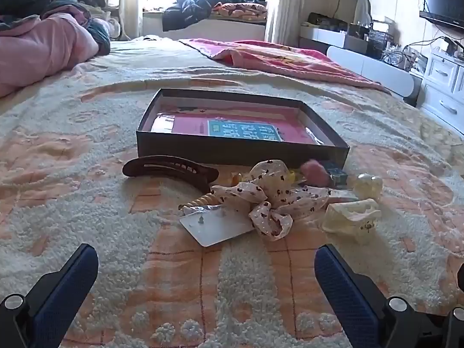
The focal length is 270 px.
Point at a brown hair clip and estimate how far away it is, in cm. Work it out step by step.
Position in the image: (170, 168)
Edge pixels: (128, 161), (215, 180)
Span in pixels = sqrt((215 - 128)^2 + (180 - 161)^2) = 89 px
Real span ≈ 10.1 cm
Depth = focal length * real span / span in pixels = 270 * 10.1 / 89 = 30.6 cm
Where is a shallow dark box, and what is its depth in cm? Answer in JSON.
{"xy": [239, 148], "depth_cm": 33.5}
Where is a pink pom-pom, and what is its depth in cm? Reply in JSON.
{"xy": [313, 169], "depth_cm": 29.8}
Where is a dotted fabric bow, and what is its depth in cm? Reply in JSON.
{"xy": [273, 202], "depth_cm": 25.0}
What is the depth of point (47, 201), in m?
0.255
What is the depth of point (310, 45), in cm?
255.4
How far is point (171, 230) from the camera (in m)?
0.231
